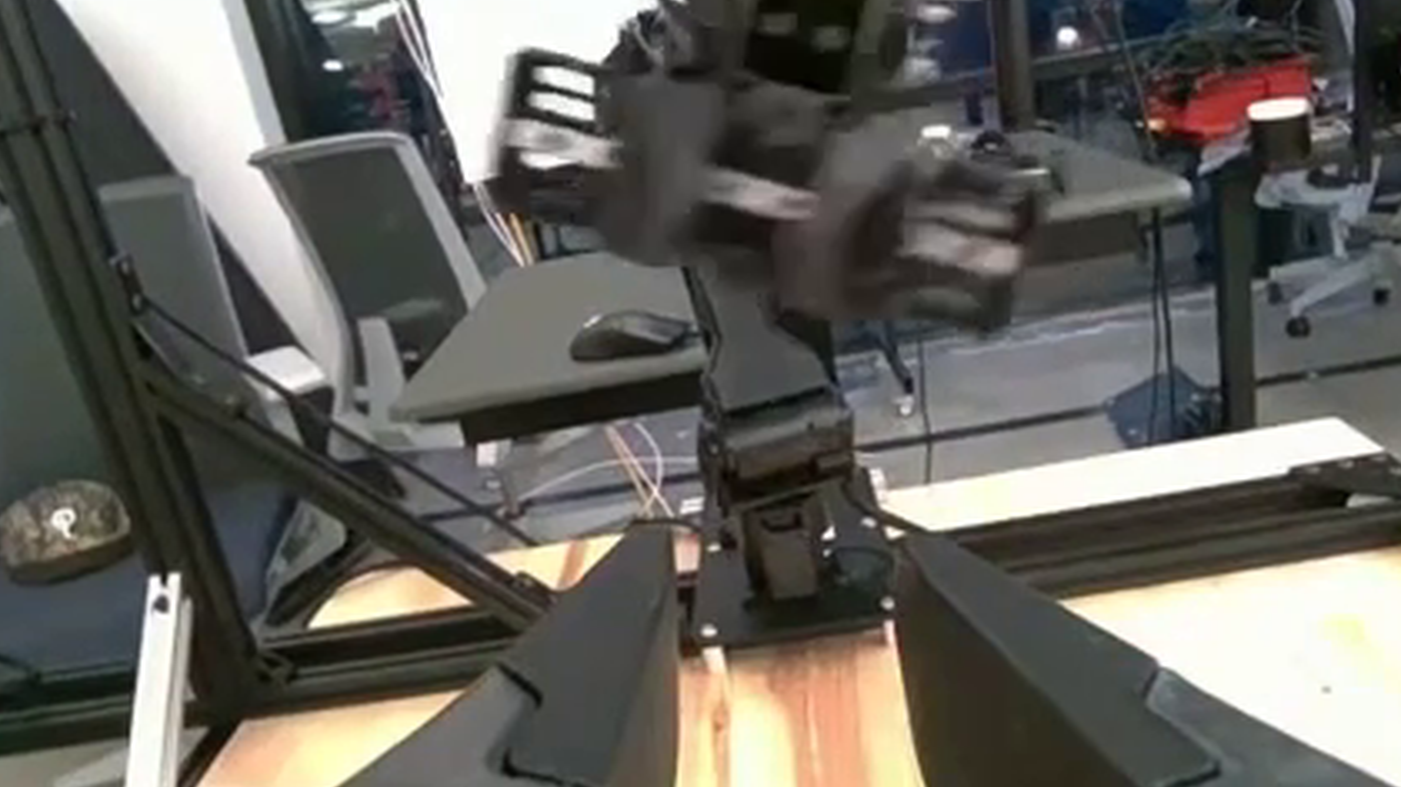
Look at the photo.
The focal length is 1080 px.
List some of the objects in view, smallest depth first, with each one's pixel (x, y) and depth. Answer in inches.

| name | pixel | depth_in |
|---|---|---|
| gray desk | [508, 371] | 43.4 |
| gray office chair | [391, 258] | 85.2 |
| red tool bag | [1215, 105] | 94.3 |

